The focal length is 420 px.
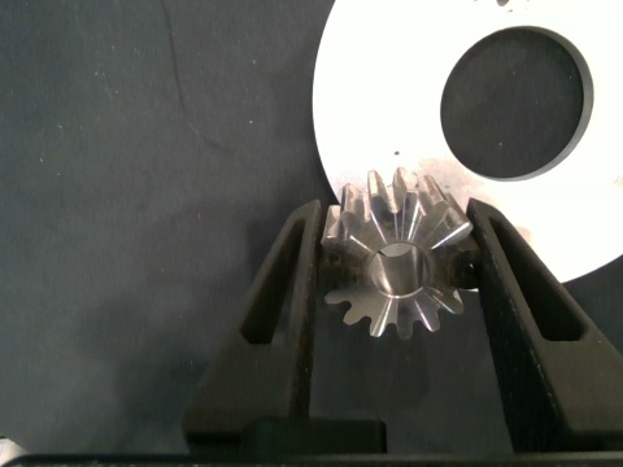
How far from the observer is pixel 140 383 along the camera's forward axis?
0.206 m

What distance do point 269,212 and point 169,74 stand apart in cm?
6.0

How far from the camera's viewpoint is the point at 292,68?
0.147 metres

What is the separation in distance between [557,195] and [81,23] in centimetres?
17.7

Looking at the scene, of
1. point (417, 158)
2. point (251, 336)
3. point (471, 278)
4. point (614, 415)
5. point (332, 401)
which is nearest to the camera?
point (614, 415)

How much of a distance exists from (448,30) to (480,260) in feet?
0.251

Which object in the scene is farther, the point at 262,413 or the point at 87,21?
the point at 87,21

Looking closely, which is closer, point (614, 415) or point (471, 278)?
point (614, 415)

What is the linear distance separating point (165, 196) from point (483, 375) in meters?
0.152

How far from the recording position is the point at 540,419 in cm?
6.6

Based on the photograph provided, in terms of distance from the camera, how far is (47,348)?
0.206 meters

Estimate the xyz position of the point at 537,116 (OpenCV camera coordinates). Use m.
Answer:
(0.078, -0.041, 0.138)

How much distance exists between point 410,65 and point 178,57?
8.1cm

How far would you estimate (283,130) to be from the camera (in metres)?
0.155

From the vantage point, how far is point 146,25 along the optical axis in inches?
5.95

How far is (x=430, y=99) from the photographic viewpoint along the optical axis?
136 mm

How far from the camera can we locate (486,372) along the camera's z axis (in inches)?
6.90

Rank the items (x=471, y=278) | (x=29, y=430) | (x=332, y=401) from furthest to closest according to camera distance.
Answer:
(x=29, y=430) > (x=332, y=401) > (x=471, y=278)

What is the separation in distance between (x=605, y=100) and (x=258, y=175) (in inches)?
4.82

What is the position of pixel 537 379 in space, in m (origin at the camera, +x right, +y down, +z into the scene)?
(0.038, 0.025, 0.067)

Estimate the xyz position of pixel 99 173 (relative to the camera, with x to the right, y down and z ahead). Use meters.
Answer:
(-0.082, -0.024, 0.173)

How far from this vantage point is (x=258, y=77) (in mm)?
150

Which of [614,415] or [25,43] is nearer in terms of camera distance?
[614,415]
